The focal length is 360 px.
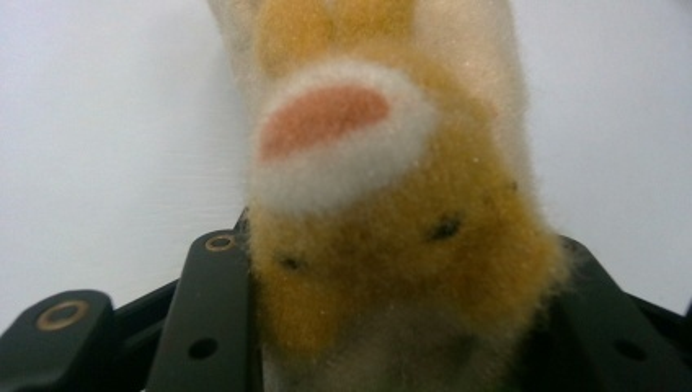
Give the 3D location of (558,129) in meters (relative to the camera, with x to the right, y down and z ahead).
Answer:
(0.084, -0.026, 0.139)

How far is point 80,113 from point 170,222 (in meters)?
0.060

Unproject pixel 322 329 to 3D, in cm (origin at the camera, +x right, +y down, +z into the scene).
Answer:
(-0.4, 2.4, 6.5)

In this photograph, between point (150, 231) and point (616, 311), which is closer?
point (616, 311)

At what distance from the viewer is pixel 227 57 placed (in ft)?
0.481

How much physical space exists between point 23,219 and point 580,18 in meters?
0.236

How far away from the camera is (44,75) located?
144 millimetres

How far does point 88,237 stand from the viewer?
12.9 cm

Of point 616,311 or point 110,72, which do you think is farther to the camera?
point 110,72

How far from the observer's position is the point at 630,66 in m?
0.145

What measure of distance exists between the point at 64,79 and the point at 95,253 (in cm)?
7.5

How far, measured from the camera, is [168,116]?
14.1 cm

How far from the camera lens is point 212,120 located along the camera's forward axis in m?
0.140

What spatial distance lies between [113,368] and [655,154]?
7.27 inches

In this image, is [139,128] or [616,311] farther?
[139,128]

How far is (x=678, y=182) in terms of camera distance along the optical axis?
13.5 centimetres

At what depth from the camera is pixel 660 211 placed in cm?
13.3

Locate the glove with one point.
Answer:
(384, 164)
